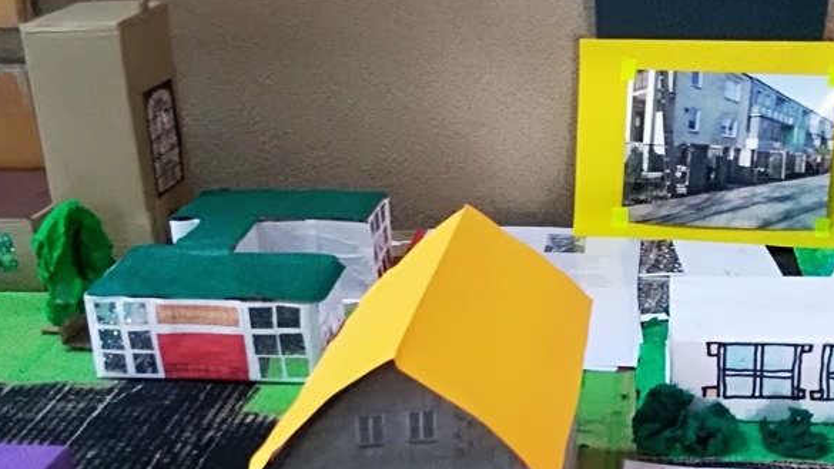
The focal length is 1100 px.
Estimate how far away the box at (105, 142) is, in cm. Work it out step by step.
Endpoints: (81, 2), (124, 253)
Actual size ≈ 28.3 cm
Size in the image = sqrt((124 - 81)^2 + (253 - 2)^2) = 255 px
Distance = focal length * actual size / size in the image = 1100 * 28.3 / 255 = 122.1 cm
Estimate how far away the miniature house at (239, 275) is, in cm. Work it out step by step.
Endpoints: (93, 283), (375, 281)
Actual size ≈ 27.5 cm
Size in the image = sqrt((375 - 93)^2 + (283 - 281)^2) = 282 px
Distance = focal length * actual size / size in the image = 1100 * 27.5 / 282 = 107.3 cm
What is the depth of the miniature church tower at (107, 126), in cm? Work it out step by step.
Endpoints: (87, 1), (124, 253)
Actual size ≈ 28.3 cm
Size in the image = sqrt((124 - 87)^2 + (253 - 1)^2) = 255 px
Distance = focal length * actual size / size in the image = 1100 * 28.3 / 255 = 122.1 cm
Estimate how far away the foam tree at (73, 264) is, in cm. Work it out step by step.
Endpoints: (59, 203), (81, 312)
Actual size ≈ 10.5 cm
Size in the image = sqrt((81 - 59)^2 + (312 - 203)^2) = 111 px
Distance = focal length * actual size / size in the image = 1100 * 10.5 / 111 = 104.1 cm
